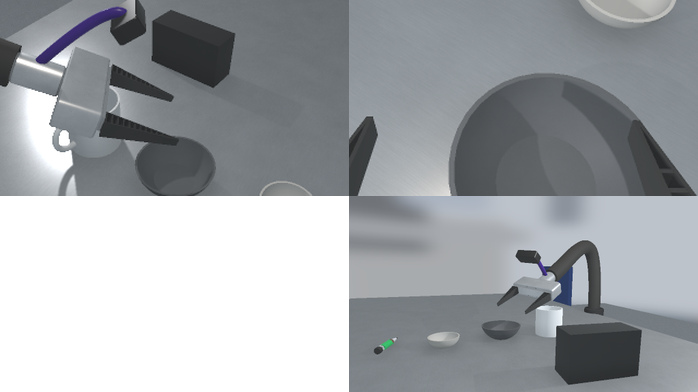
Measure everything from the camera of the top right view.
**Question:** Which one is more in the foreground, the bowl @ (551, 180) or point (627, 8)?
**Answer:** the bowl @ (551, 180)

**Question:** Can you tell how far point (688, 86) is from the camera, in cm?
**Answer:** around 28.4 cm

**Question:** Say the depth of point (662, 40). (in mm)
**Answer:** around 302 mm

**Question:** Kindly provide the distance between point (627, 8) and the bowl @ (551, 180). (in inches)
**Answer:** around 6.3 in

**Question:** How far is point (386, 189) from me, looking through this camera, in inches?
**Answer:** around 8.6 in

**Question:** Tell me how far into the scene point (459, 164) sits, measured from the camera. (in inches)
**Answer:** around 7.9 in

